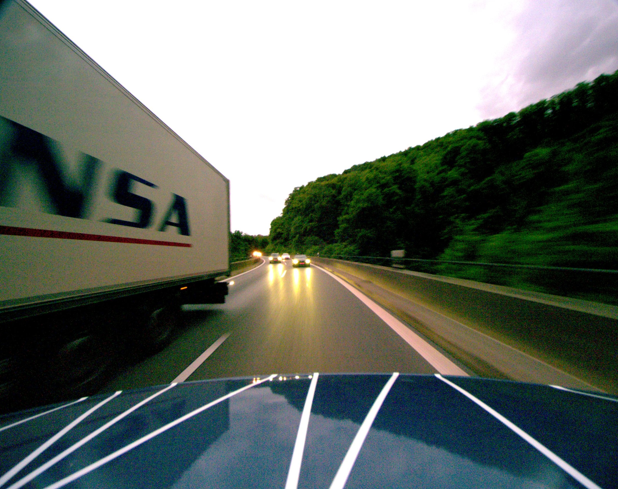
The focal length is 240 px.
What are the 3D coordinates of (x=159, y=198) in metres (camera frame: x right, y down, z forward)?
(-2.48, -0.75, 4.06)

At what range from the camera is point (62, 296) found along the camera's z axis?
2.47m

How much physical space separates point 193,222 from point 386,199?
244 feet

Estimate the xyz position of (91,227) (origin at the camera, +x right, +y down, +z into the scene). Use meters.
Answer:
(-2.49, -0.18, 2.82)

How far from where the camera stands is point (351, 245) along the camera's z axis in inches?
2761

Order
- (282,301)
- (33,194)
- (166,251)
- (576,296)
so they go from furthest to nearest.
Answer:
(576,296) > (282,301) > (166,251) > (33,194)

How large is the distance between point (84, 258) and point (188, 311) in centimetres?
227

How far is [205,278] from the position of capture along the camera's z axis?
5.47 m

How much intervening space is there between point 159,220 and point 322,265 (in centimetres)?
2244

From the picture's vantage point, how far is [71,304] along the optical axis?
8.35ft

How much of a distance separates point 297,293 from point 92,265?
25.0 feet

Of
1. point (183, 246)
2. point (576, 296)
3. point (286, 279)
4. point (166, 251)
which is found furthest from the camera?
point (286, 279)

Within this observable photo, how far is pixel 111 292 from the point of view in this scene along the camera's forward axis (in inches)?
120

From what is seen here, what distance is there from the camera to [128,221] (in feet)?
11.0

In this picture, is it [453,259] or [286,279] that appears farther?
[453,259]

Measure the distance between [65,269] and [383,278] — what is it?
791 cm

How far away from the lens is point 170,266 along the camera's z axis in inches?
168

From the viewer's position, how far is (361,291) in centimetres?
894

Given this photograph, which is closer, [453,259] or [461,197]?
[453,259]

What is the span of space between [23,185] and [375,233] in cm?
6871

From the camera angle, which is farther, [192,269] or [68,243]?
[192,269]

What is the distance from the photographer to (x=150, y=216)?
12.6 feet

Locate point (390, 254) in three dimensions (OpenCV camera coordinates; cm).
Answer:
(2239, 269, 6326)
